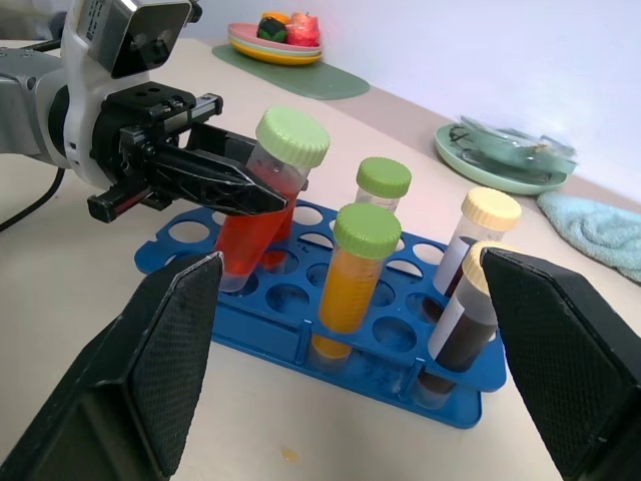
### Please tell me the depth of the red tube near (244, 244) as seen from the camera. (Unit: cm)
22.1

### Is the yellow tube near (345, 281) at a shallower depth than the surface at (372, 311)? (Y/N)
Y.

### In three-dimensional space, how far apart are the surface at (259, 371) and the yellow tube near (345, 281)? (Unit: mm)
94

